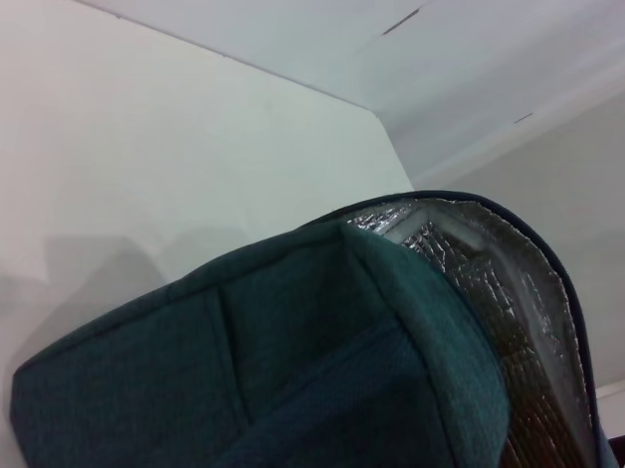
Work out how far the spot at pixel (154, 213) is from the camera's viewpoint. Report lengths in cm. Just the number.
38.8
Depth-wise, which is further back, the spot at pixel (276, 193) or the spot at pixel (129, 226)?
spot at pixel (276, 193)
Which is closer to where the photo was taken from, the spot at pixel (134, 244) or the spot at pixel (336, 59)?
spot at pixel (134, 244)
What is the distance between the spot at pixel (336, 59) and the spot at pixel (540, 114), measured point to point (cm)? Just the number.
76.3
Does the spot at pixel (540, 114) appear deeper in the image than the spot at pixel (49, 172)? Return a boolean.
True
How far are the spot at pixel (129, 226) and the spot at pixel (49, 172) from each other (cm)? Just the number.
5.5
